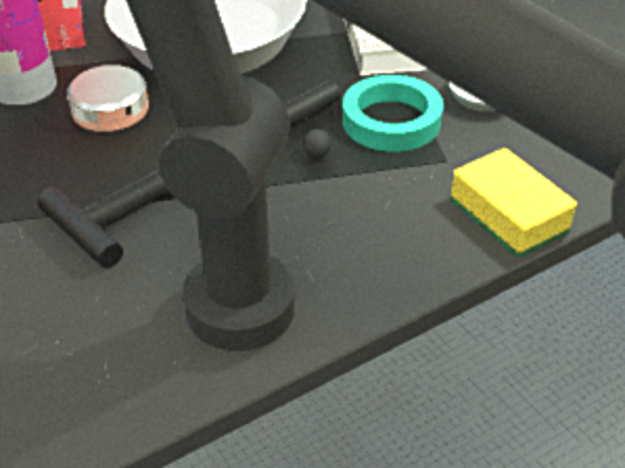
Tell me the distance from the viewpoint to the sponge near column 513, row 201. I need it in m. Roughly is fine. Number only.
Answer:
0.86
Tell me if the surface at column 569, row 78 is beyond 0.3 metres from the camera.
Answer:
yes
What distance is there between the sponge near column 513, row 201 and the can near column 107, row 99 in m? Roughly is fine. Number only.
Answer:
0.44
